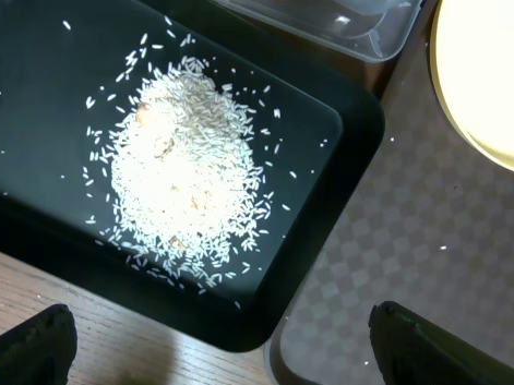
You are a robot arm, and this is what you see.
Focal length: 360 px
Q: How big is the sideways gap from the hand to the yellow plate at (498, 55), and which way (centimeters)?
A: 19.5 cm right
Q: What's the distance to the yellow plate from the camera position (centimeters)?
A: about 24.6 cm
Q: How far should the fingers shift up or down, in the wrist frame, to be in line with the yellow plate (centimeters)?
A: 5.4 cm up
